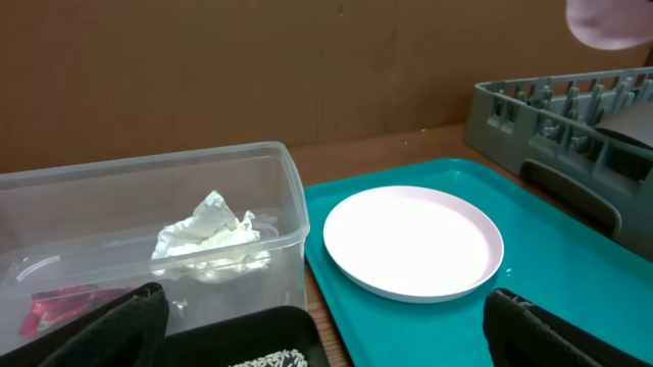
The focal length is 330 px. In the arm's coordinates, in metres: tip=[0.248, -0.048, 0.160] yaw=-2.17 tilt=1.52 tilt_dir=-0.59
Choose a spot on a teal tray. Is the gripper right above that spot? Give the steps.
Teal tray: pixel (567, 269)
Where the gripper would land: below the picture
Gap right in the picture ~ 0.232 m
Gap up in the picture ~ 0.179 m
Picture right, in the arm's axes = (cos(yaw), sin(yaw)) = (cos(-2.17), sin(-2.17)) = (-0.564, -0.826)
Picture up, in the arm's axes = (-sin(yaw), cos(yaw)) = (0.826, -0.564)
Move = gap right * picture right + gap up * picture up = 0.232 * (-0.564, -0.826) + 0.179 * (0.826, -0.564) = (0.017, -0.293) m
New position = tip + move = (0.248, -0.048) + (0.017, -0.293) = (0.265, -0.341) m
Length of the move = sqrt(0.017**2 + (-0.293)**2) = 0.293 m
Lined up (within 0.02 m)? 0.293 >= 0.02, so no
